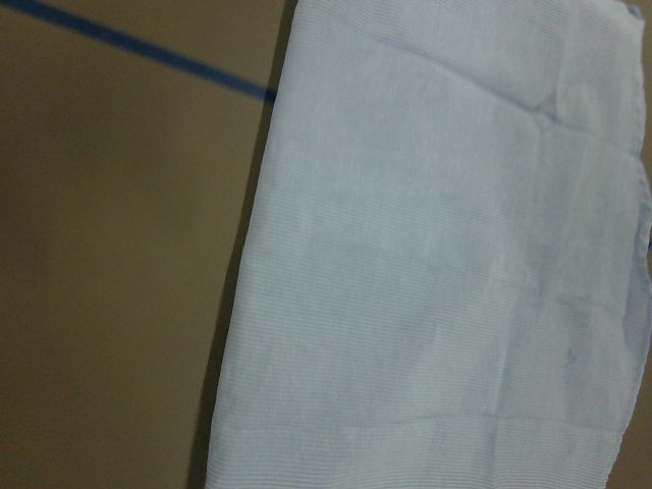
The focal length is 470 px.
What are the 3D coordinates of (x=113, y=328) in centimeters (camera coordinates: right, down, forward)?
(-9.7, 3.7, 21.7)

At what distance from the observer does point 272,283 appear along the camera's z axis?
0.24 metres

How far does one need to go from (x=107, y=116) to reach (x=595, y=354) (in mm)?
341

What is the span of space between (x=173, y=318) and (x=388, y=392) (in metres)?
0.13

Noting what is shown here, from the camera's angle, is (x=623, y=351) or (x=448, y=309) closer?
(x=448, y=309)

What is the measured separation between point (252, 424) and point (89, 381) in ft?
0.26

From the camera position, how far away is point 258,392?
24.2cm

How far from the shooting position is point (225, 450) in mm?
237

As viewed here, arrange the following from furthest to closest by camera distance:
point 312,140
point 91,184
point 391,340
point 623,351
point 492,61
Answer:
point 623,351 > point 492,61 > point 391,340 > point 312,140 > point 91,184

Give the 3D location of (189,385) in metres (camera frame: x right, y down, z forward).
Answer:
(-0.066, 0.067, 0.230)

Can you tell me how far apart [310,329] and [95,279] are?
107mm

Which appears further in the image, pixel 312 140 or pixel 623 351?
pixel 623 351

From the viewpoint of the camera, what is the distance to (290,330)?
9.74 inches

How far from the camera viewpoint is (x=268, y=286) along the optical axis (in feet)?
0.79

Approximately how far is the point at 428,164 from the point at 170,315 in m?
0.17

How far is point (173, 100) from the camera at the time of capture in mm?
220

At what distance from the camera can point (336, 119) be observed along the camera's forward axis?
0.25 metres

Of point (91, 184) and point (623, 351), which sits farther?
point (623, 351)

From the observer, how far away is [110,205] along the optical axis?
0.21 metres

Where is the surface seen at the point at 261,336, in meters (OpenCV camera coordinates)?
(-0.033, 0.045, 0.241)

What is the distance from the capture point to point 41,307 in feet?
0.68

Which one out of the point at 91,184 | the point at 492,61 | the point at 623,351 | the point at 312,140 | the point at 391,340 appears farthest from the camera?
the point at 623,351

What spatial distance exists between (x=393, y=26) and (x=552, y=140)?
0.450 ft
